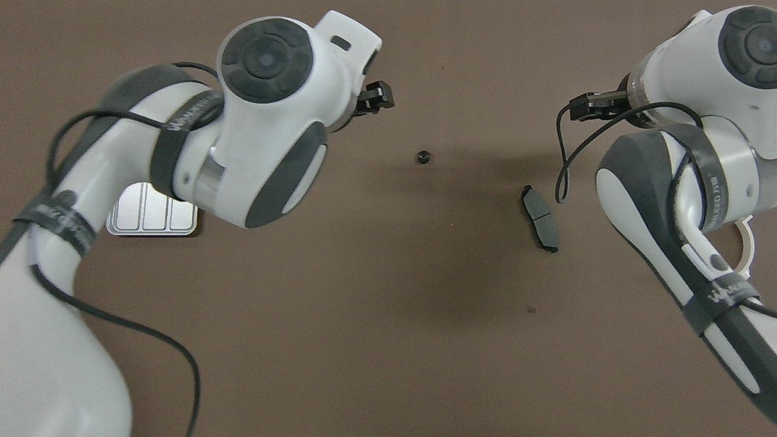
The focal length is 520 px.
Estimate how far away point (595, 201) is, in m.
0.878
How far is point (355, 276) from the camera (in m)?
0.853
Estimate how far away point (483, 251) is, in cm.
86.0
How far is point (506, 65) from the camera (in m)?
0.903
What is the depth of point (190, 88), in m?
0.445
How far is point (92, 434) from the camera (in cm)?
31.8
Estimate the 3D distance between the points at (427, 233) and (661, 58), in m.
0.482
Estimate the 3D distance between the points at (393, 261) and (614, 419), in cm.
43.3
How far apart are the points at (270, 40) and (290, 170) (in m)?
0.107
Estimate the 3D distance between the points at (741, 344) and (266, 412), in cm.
71.9
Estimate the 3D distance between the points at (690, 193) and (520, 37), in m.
0.555
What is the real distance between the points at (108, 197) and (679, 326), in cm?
82.1
